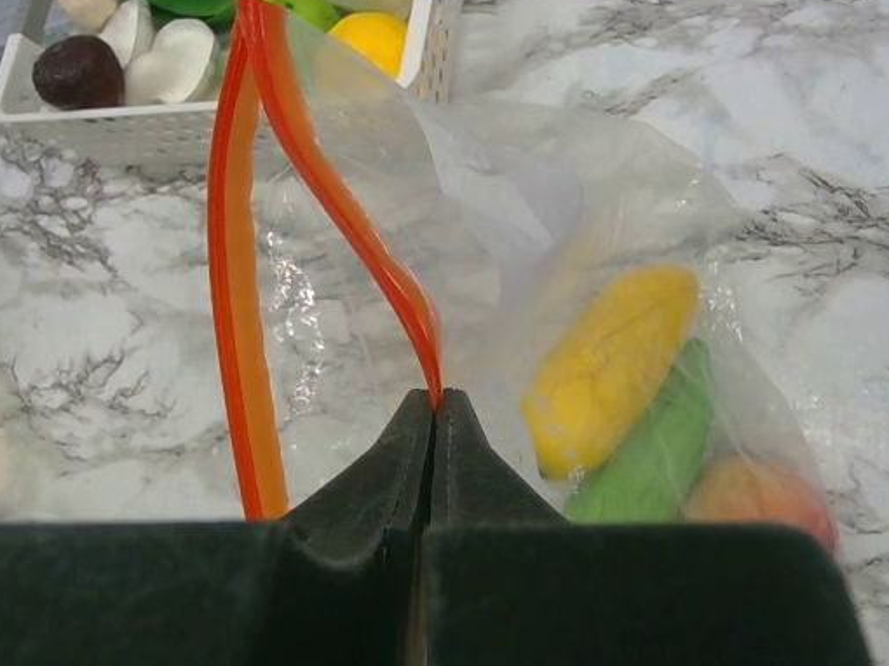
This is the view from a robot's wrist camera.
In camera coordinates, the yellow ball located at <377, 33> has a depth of 376 millimetres.
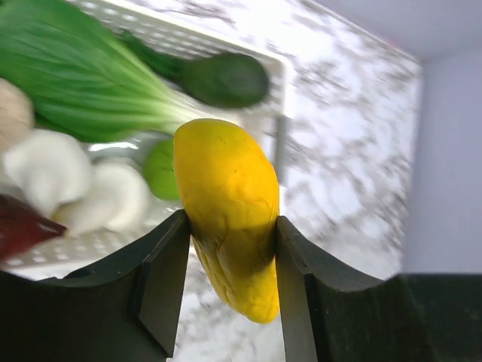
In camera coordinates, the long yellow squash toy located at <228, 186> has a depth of 117 millimetres.
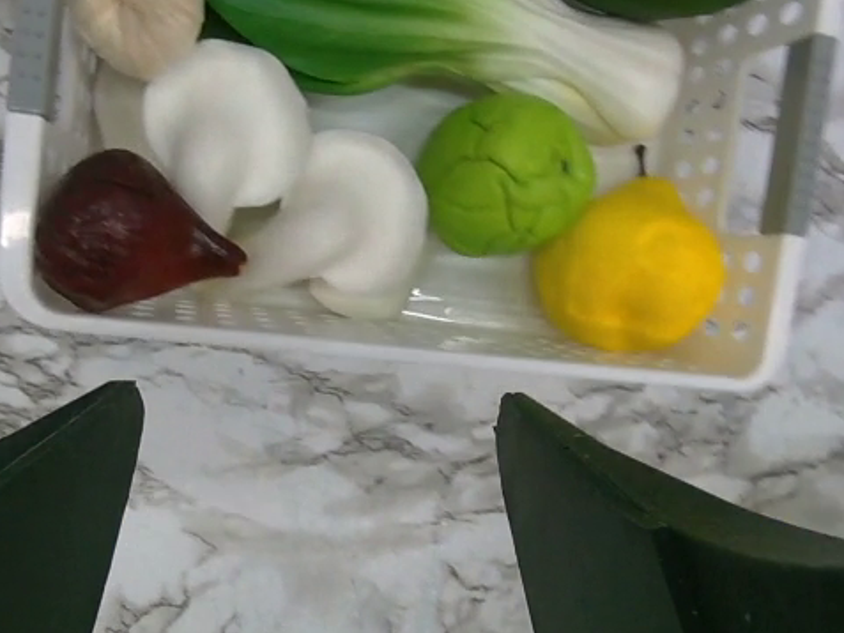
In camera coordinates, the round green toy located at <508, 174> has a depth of 261 millimetres.
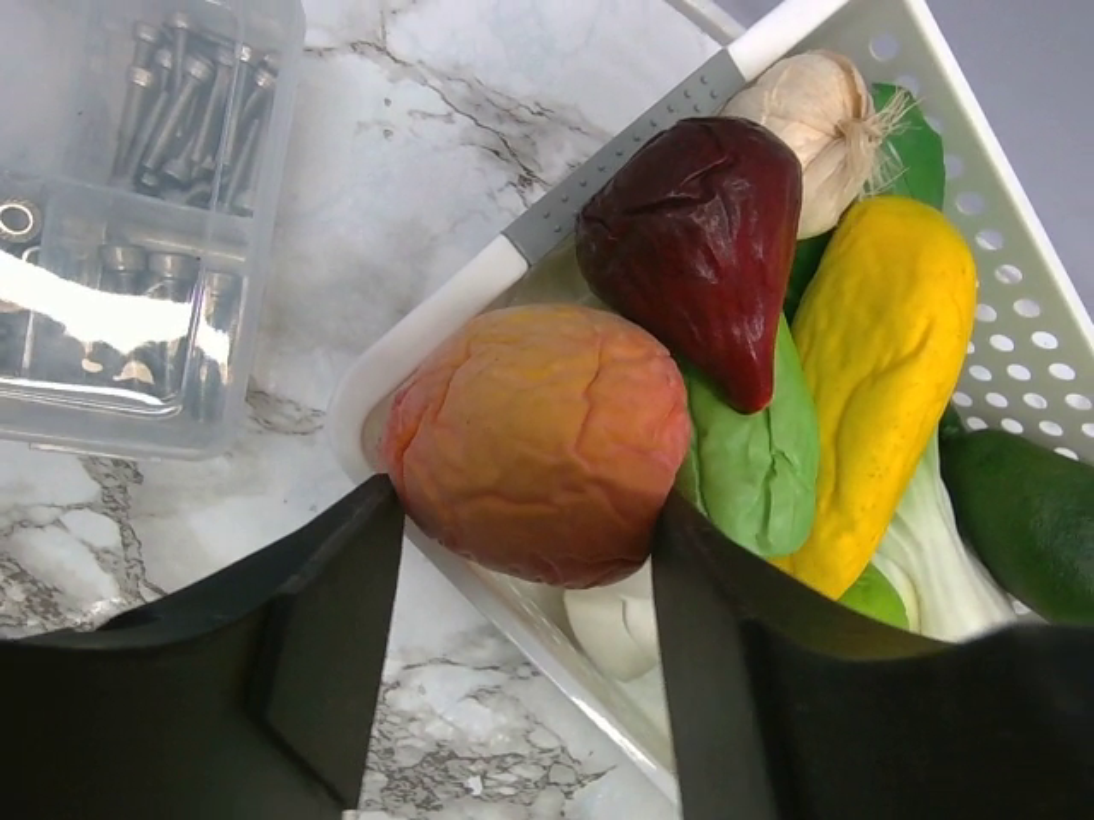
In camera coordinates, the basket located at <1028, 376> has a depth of 252 millimetres.
